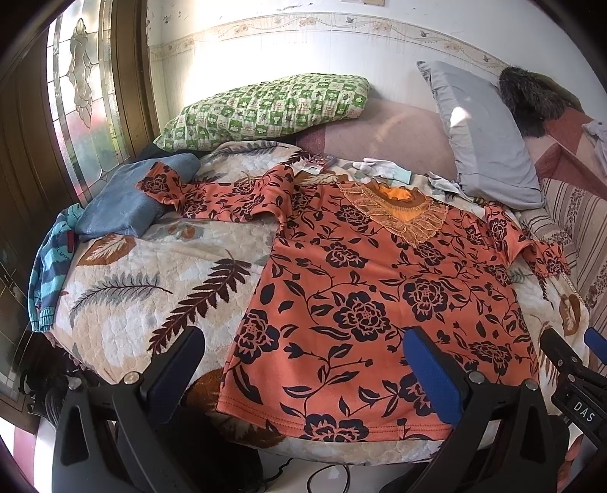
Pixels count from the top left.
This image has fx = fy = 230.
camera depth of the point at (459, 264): 359 millimetres.
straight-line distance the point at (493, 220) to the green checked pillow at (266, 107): 675 millimetres.
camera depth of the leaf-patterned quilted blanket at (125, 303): 288 millimetres.
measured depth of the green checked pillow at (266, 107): 556 millimetres.
